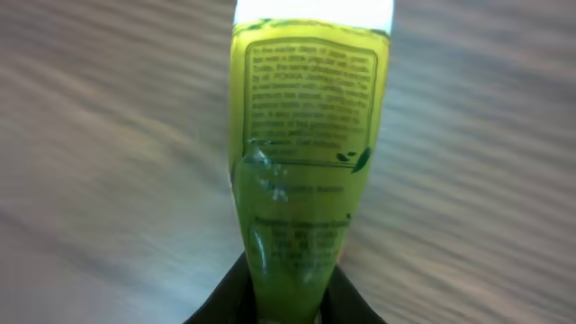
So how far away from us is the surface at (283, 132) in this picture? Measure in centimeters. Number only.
6.7
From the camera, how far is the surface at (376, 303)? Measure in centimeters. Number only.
13.6
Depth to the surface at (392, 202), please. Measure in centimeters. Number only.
13.2
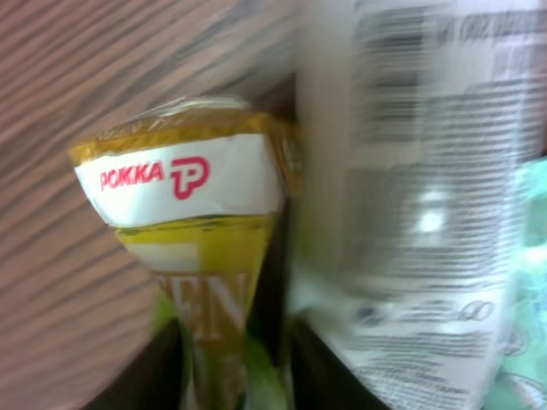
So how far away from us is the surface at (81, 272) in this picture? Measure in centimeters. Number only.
14.9
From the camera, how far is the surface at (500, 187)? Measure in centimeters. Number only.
9.0
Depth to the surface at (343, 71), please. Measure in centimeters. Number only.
8.4
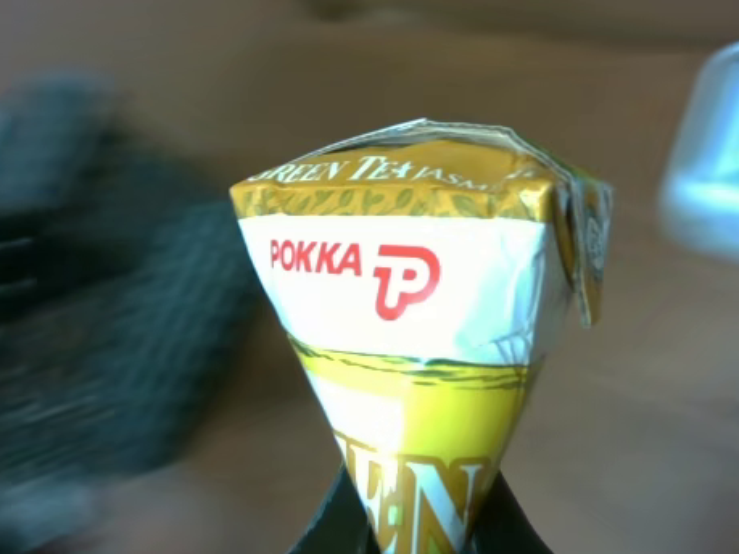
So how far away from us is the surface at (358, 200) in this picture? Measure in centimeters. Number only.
6.7
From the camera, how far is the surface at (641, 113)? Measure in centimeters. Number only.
42.8
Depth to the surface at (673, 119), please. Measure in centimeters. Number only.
40.7
